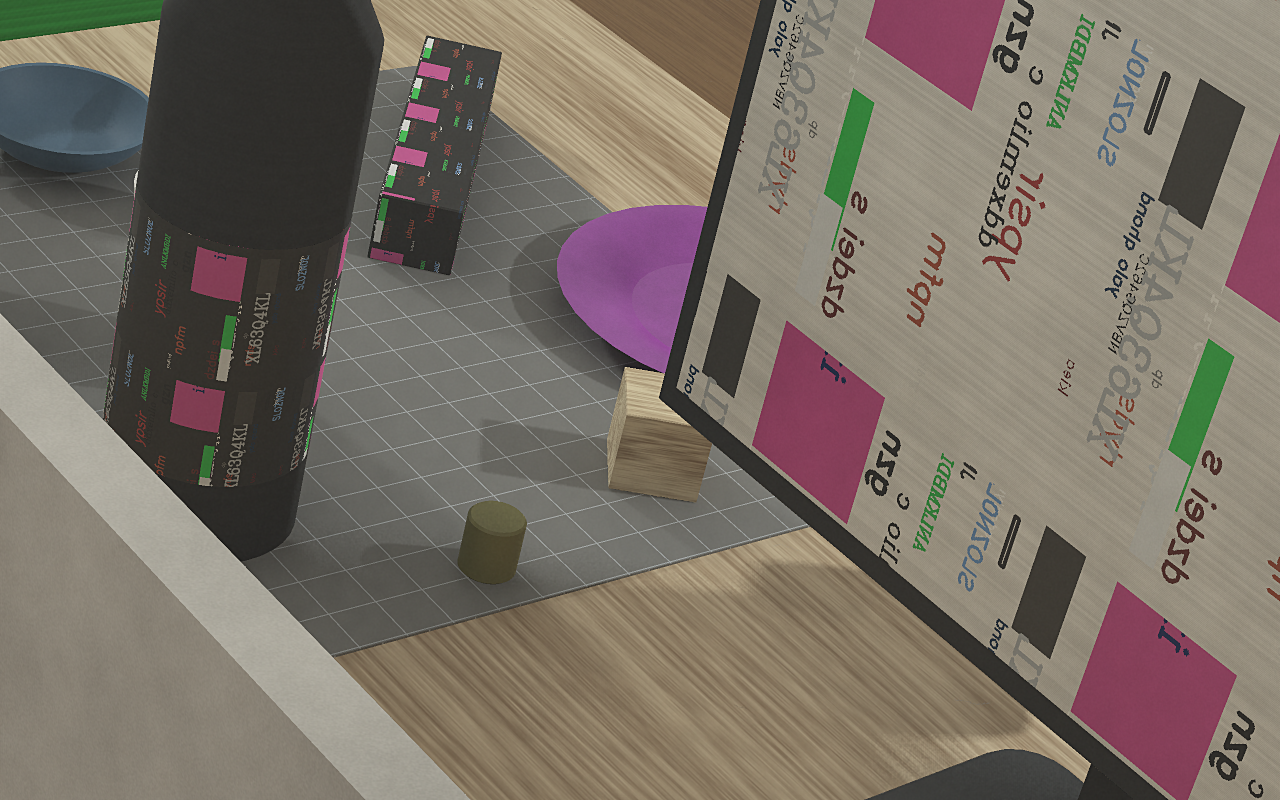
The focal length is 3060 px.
The picture puts the spot at (1133,712) at a depth of 1.12 m.
The distance between the lens and the bowl seen at (69,117) is 1.58 m.
The picture puts the box seen at (435,156) at a depth of 1.56 m.
As for the spot at (1013,670) and the block seen at (653,443), the farther away is the block seen at (653,443).
The distance between the lens and the cylinder seen at (492,542) is 1.31 m.
In the comparison between the spot at (59,732) and the spot at (571,620), the closer to the camera is the spot at (59,732).
Of the spot at (475,92) and the spot at (166,791), the more distant from the viewpoint is the spot at (475,92).
